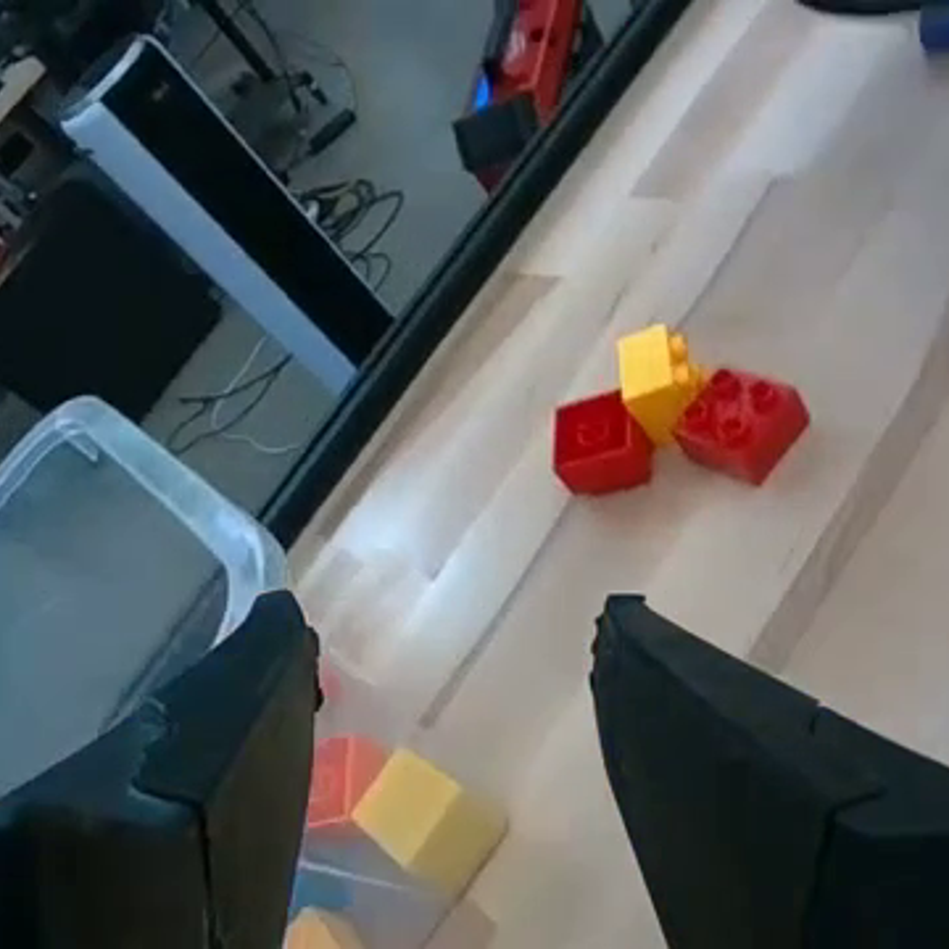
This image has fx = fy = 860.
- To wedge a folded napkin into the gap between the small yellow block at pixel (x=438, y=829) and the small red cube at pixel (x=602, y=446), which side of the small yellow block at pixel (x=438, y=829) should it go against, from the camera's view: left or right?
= right
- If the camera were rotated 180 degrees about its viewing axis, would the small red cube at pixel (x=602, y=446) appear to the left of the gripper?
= yes
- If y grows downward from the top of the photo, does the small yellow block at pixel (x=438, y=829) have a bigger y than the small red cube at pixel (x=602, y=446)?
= yes
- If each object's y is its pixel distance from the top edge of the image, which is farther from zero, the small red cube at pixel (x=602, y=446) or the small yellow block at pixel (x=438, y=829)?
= the small yellow block
